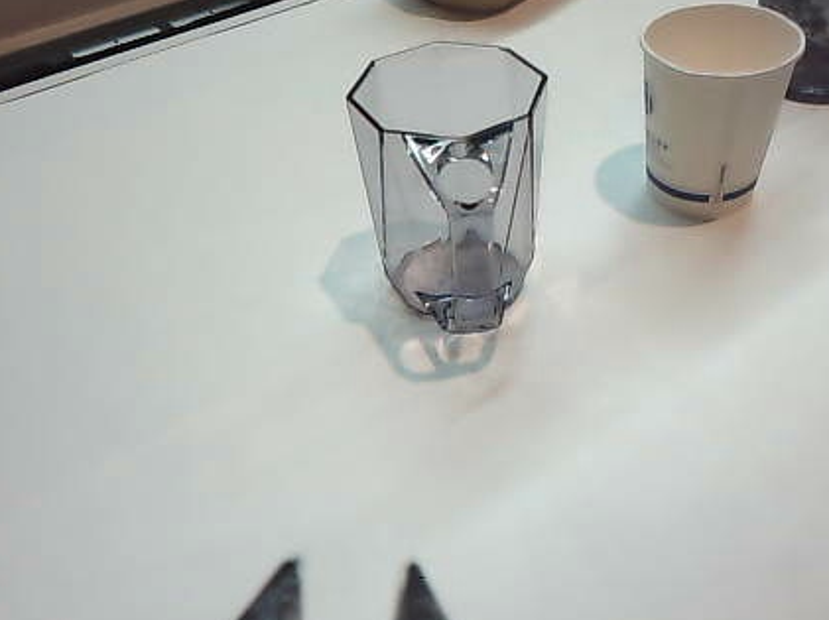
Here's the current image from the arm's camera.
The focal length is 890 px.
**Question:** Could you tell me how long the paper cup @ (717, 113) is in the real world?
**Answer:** Roughly 0.102 meters at its longest.

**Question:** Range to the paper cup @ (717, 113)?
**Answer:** Roughly 0.396 meters from the viewpoint.

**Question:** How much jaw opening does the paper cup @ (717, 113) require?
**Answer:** My estimate is 0.059 meters.

